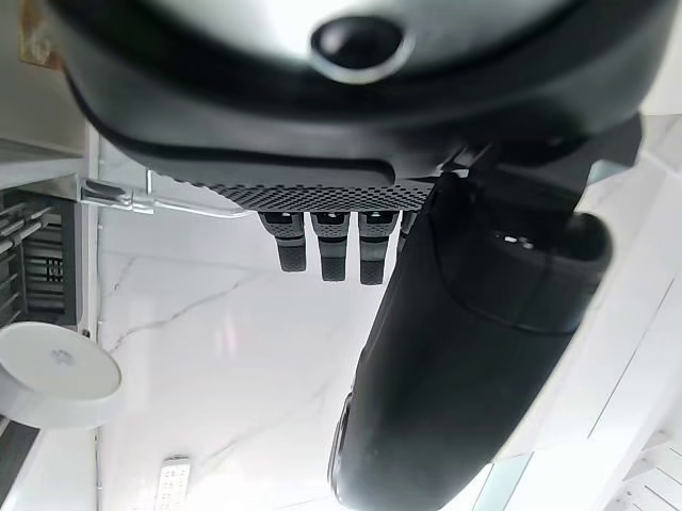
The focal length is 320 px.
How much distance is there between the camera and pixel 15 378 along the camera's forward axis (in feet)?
1.102

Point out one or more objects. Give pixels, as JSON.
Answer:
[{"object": "plate", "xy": [55, 373]}]

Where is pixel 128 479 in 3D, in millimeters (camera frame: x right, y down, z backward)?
(-598, 554, -838)

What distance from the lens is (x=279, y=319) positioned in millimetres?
894

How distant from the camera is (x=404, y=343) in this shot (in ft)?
0.238

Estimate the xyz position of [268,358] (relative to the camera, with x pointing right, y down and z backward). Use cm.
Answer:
(-25.3, 25.7, -91.8)

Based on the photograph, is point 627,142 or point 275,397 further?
point 275,397

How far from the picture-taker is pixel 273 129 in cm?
5.6

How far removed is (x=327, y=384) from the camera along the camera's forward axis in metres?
1.065

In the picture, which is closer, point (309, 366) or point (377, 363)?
point (377, 363)

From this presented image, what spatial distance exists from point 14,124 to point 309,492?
4.395 feet

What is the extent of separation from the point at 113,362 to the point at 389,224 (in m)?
0.495

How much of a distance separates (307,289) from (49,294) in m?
0.526

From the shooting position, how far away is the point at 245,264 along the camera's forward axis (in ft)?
2.609

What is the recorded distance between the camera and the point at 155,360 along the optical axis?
2.524ft

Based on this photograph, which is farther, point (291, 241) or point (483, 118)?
point (291, 241)

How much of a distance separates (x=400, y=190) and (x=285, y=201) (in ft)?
0.139

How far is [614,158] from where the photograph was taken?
0.182ft
